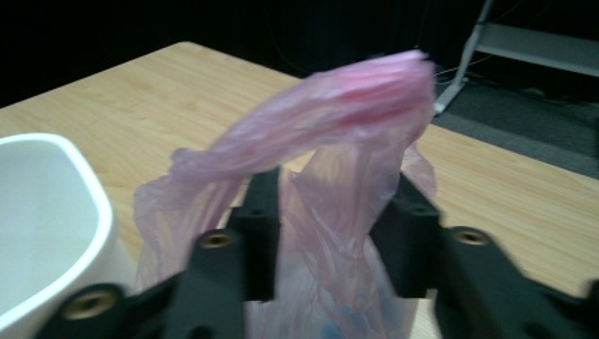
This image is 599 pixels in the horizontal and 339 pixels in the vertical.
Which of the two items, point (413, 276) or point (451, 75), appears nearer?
point (413, 276)

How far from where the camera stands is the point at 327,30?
1590 mm

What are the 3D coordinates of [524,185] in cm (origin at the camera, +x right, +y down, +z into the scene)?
(27.6, 2.0, 37.3)

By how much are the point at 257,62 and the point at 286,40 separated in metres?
0.194

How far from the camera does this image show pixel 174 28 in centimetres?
135.8

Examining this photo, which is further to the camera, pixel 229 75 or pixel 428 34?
pixel 428 34

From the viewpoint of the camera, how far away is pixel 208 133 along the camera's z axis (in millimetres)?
444

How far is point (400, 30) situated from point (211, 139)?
6.650ft

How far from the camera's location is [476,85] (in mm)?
1923

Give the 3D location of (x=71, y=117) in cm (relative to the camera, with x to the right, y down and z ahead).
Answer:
(-35.2, -7.9, 47.1)

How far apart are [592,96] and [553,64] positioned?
1.471 feet

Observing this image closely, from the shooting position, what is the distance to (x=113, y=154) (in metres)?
0.407

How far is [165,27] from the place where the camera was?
4.346ft

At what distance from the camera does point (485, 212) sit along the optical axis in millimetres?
342

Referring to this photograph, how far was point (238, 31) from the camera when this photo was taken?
155.4 cm

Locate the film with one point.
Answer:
(332, 205)

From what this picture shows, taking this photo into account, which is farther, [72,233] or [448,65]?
[448,65]

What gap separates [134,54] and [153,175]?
1123 mm
